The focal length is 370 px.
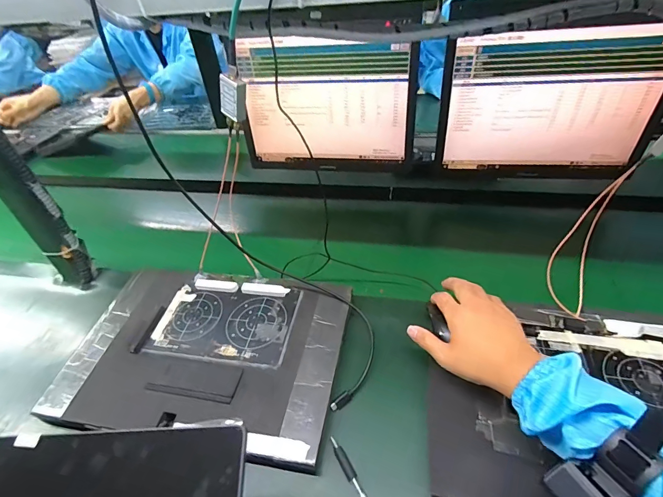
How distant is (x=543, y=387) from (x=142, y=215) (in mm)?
1111

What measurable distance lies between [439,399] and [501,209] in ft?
1.602

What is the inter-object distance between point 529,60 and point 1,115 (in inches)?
58.55

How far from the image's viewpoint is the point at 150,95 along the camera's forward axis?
118.9 cm

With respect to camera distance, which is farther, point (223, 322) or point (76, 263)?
point (76, 263)

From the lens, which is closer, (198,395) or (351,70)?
(198,395)

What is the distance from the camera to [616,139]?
656 millimetres

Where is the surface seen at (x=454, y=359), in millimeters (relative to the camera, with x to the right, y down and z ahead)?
(140, 127, 419)

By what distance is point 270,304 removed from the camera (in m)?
0.563

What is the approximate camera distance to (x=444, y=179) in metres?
0.852

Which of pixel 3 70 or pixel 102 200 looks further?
pixel 3 70

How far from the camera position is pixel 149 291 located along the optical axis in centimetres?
61.2

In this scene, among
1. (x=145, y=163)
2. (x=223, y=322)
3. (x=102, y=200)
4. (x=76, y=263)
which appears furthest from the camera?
(x=145, y=163)

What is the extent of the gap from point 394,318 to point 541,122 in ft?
1.513

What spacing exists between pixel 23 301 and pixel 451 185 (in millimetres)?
889

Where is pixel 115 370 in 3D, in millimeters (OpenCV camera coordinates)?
(-297, 168, 505)

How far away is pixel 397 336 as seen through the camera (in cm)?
51.1

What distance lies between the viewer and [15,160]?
53.4 centimetres

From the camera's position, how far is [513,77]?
0.625 metres

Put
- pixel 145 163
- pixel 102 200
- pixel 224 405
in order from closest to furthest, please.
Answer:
pixel 224 405, pixel 102 200, pixel 145 163

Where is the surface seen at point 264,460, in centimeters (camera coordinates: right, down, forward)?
(-7.4, 23.5, 40.6)

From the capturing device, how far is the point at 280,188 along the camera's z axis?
2.902ft

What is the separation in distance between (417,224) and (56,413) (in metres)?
0.743
